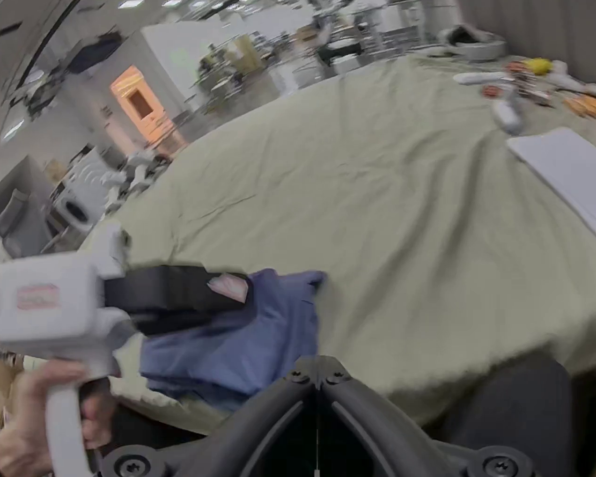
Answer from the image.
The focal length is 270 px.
nearer the camera, point (166,52) or point (272,187): point (272,187)
point (449,308) or point (237,194) in front: point (449,308)
nearest to cam (point (373,65)|point (349,67)): point (373,65)
point (112,90) camera distance: 5.717 m
range point (112,90) to point (237,194): 8.475 m
